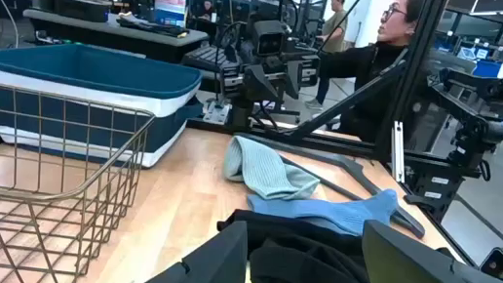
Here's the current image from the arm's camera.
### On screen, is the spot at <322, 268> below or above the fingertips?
below

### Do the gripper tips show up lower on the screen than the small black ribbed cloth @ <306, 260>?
no

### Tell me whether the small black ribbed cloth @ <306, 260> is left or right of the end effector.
right

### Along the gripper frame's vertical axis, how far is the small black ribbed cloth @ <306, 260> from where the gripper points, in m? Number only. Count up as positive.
-0.072

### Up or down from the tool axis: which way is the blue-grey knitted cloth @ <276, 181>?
down

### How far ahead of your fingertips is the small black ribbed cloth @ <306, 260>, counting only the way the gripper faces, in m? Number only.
0.086

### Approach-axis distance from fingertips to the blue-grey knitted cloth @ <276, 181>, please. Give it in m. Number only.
0.386

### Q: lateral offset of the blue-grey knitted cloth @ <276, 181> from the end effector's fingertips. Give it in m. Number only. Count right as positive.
-0.007

